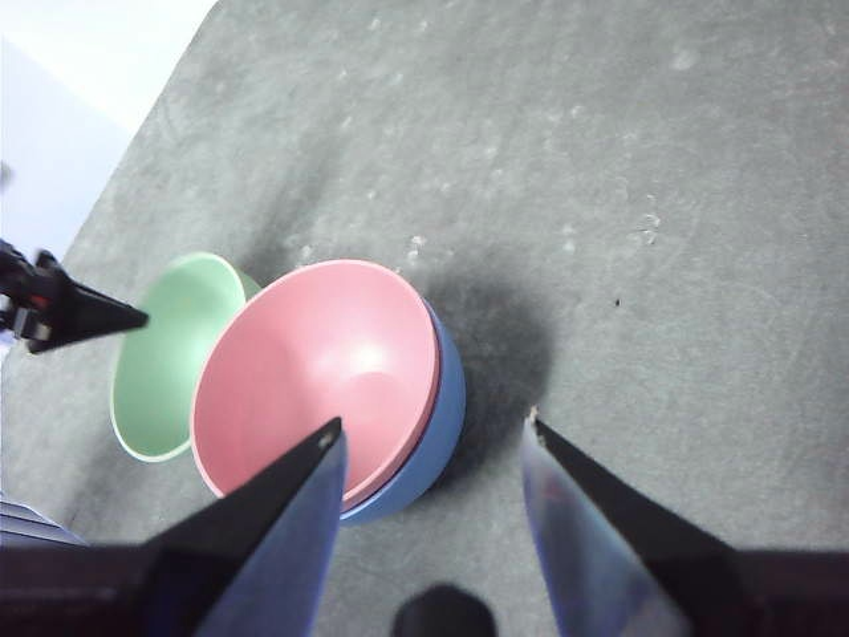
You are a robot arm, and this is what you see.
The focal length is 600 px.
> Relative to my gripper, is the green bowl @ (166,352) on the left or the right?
left
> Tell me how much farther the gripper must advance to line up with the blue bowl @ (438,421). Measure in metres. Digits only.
0.153
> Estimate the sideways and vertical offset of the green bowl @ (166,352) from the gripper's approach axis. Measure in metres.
0.214 left, 0.128 down
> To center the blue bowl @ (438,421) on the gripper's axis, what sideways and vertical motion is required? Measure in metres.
0.002 right, 0.090 down
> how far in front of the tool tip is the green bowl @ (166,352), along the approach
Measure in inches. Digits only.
12.7
